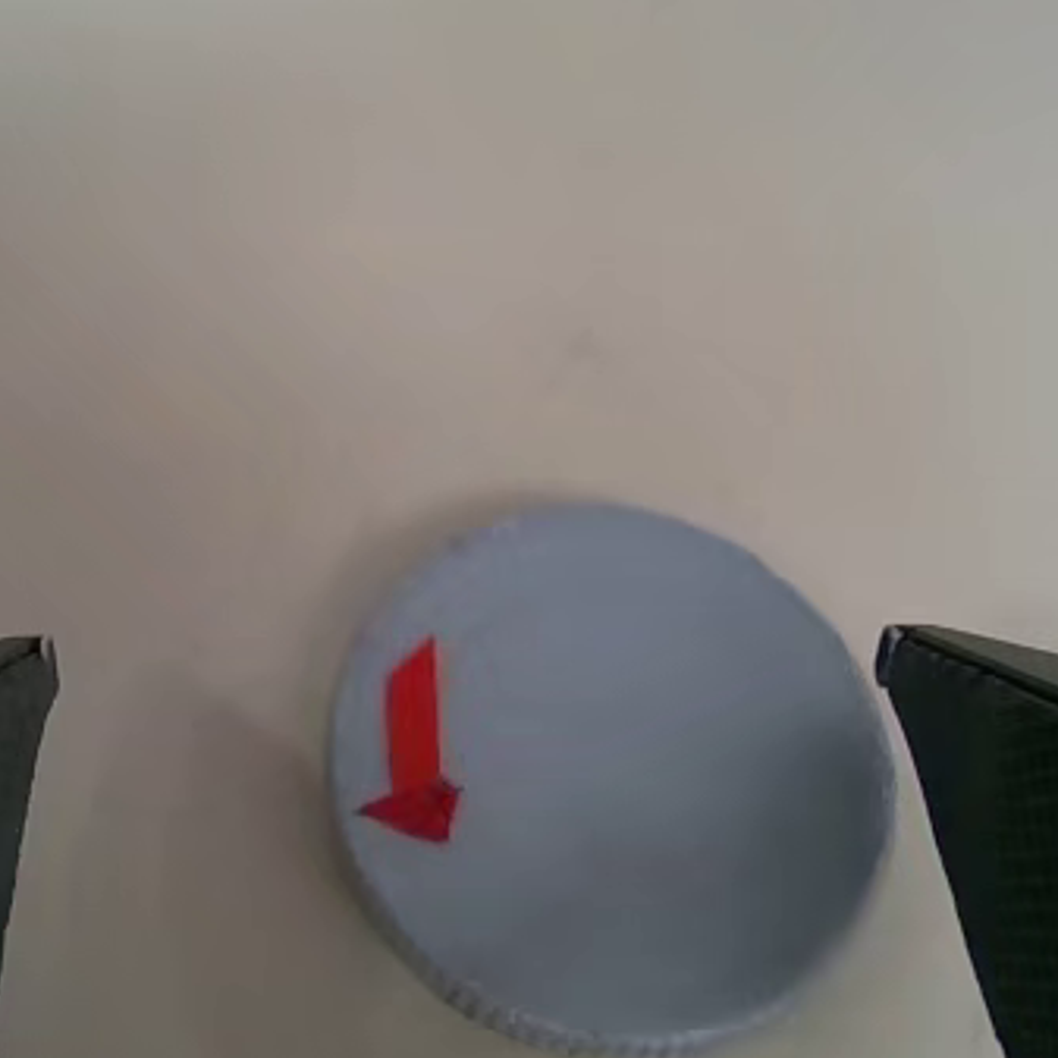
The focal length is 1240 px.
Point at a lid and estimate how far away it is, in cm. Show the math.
Location: (616, 770)
Edge pixels: (390, 596), (817, 962)
Span in the image = √((817 − 390)² + (962 − 596)²) = 562 px
Actual span ≈ 4.9 cm
Distance from the camera = focal length × actual span / span in the image = 1240 × 4.9 / 562 = 10.8 cm
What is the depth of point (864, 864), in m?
0.106
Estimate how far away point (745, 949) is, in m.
0.102
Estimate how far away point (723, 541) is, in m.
0.125
